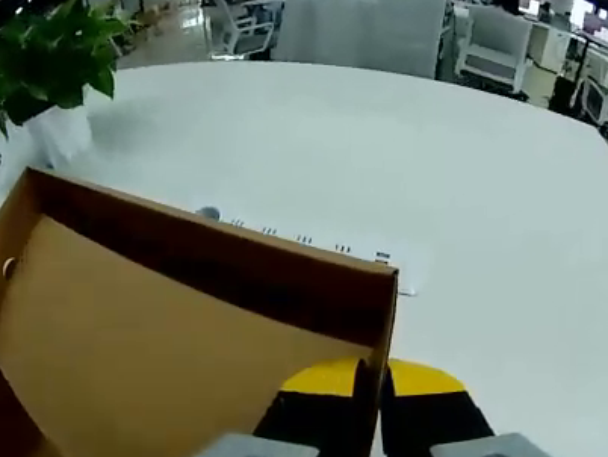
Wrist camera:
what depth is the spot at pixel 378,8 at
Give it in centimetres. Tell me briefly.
The estimated depth of the spot at pixel 378,8 from the camera is 68.3 centimetres.
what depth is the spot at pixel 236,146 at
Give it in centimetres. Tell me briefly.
The estimated depth of the spot at pixel 236,146 from the camera is 48.7 centimetres.
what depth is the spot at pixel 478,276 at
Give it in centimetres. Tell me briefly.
The estimated depth of the spot at pixel 478,276 from the camera is 28.7 centimetres.
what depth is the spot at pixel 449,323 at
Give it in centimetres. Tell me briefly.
The estimated depth of the spot at pixel 449,323 from the camera is 25.6 centimetres.
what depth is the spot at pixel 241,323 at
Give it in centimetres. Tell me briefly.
The estimated depth of the spot at pixel 241,323 from the camera is 14.4 centimetres.
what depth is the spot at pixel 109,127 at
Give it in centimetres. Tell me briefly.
The estimated depth of the spot at pixel 109,127 from the camera is 60.8 centimetres.
